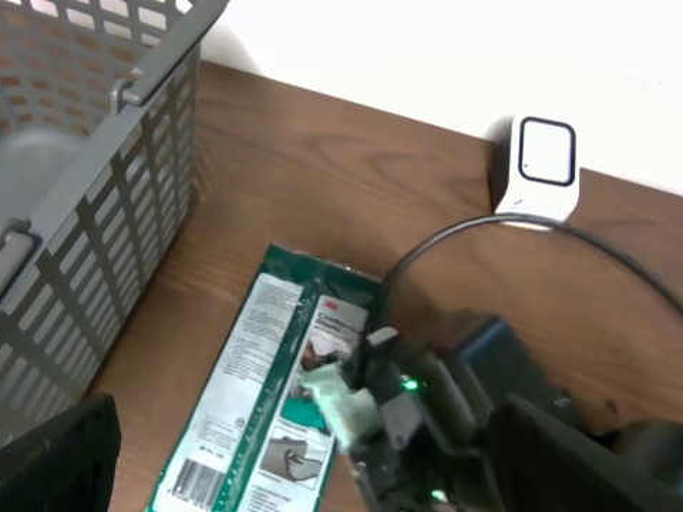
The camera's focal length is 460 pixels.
is there a packet here
True or false?
Answer: True
Can you tell how far the spot at pixel [554, 147] is from the camera? I need it in millimetres.
Answer: Somewhere near 578mm.
Please tell me the depth of the spot at pixel [144, 448] as seen from the camera. I need it in millimetres.
Answer: I'd estimate 396mm.
